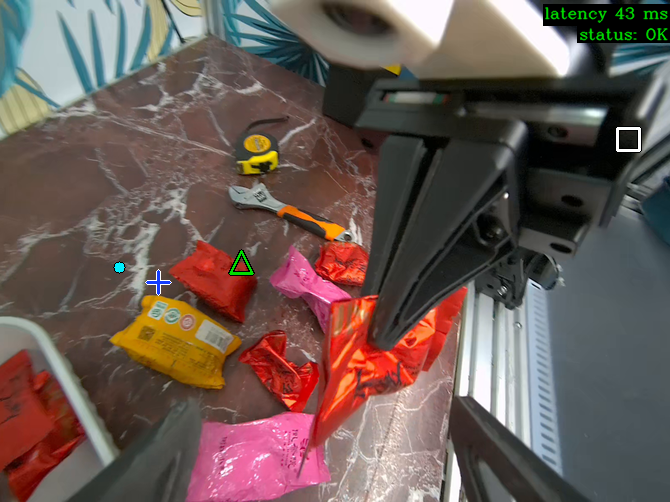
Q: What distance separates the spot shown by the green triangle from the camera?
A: Around 13.4 in
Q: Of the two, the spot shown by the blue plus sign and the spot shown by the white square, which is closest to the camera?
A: The spot shown by the white square
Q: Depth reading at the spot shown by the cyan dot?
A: Around 13.1 in
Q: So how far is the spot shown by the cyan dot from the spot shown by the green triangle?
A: Around 5.9 in
